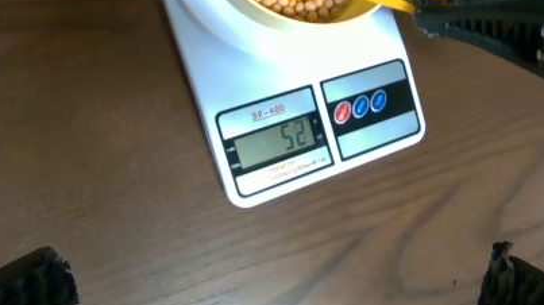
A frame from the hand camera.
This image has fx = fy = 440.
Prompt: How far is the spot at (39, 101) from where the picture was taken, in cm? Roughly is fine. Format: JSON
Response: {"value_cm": 26}

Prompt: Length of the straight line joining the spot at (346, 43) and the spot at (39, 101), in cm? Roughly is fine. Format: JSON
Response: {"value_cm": 19}

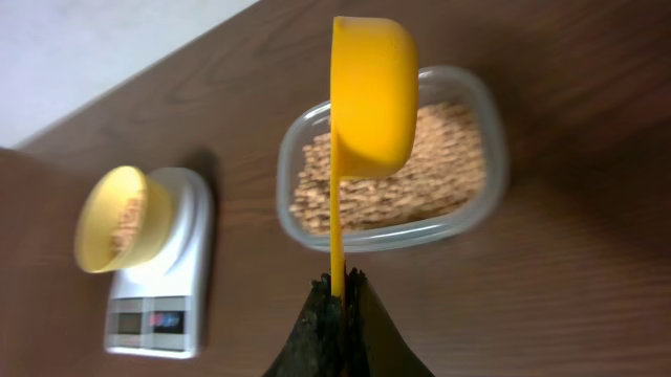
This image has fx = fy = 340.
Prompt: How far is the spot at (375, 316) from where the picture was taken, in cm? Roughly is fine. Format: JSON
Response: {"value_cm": 7}

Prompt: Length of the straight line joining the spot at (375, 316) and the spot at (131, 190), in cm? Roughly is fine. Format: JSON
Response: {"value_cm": 42}

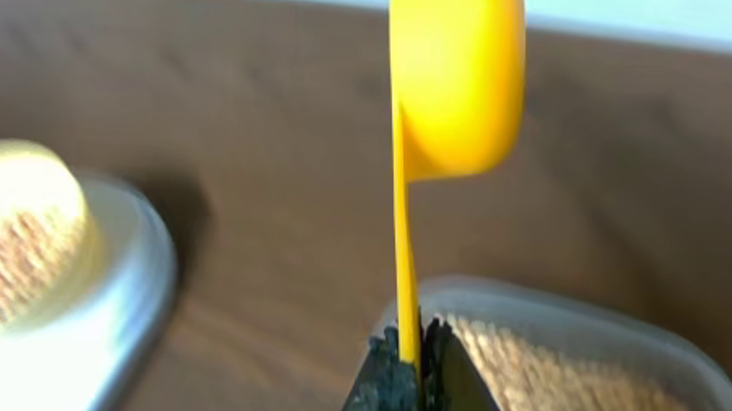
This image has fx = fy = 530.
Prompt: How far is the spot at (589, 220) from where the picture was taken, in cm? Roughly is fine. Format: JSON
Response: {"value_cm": 34}

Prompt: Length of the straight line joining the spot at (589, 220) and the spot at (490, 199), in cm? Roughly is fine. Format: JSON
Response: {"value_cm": 7}

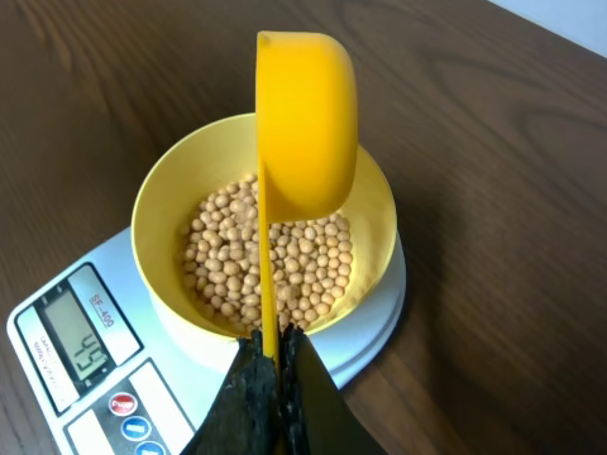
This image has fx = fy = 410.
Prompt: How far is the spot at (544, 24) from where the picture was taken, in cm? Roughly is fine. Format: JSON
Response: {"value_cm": 38}

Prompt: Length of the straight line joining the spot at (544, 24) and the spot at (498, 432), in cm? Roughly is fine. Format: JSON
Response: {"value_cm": 35}

